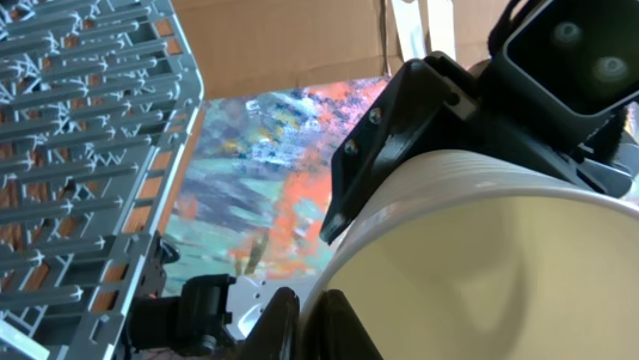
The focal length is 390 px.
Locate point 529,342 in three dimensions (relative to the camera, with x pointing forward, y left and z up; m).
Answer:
(0.124, -0.066, -0.051)

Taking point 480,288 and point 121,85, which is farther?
point 121,85

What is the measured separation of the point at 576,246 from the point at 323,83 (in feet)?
2.68

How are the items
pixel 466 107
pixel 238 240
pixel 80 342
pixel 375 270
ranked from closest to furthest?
pixel 375 270 < pixel 466 107 < pixel 80 342 < pixel 238 240

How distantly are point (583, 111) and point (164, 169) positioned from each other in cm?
48.4

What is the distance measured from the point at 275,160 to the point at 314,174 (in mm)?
118

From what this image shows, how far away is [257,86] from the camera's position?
0.89m

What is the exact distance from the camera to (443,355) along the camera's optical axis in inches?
5.01

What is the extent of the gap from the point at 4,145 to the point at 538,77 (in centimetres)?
43.6

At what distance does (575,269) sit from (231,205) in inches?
44.50

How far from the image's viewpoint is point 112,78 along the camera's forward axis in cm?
53.3

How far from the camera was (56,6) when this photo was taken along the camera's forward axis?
408mm

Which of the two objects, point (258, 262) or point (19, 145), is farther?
point (258, 262)

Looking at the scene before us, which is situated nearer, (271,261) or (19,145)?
(19,145)

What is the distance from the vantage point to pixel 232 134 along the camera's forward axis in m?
1.00

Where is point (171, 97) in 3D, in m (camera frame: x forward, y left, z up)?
(0.641, 0.249, 0.139)

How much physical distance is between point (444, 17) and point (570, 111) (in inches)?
28.71

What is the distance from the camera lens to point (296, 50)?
0.83 meters

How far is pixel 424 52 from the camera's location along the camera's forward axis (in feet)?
2.77

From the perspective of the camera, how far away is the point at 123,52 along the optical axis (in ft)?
1.83

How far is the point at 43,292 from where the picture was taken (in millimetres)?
329

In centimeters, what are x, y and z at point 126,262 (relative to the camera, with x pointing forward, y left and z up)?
(41.9, 21.1, -9.0)

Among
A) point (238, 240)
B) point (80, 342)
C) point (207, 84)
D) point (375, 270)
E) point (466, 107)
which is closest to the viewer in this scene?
point (375, 270)
